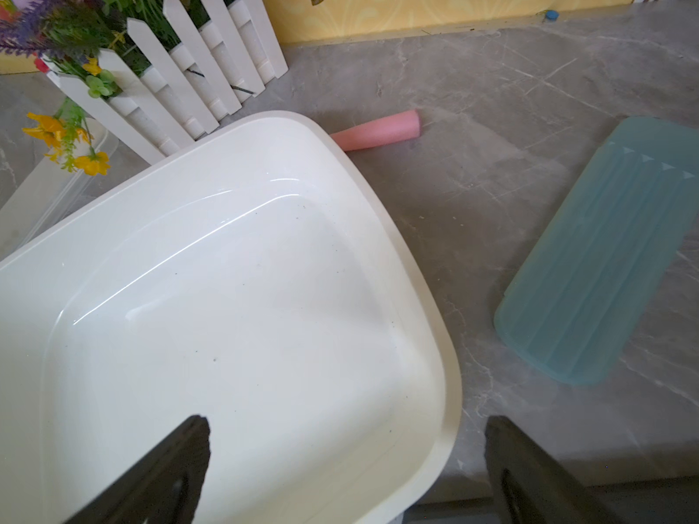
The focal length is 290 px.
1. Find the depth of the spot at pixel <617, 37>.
The spot at pixel <617, 37> sits about 12.4in away.
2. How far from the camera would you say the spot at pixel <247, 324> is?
About 10.5in from the camera.
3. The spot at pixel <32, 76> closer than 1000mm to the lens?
yes
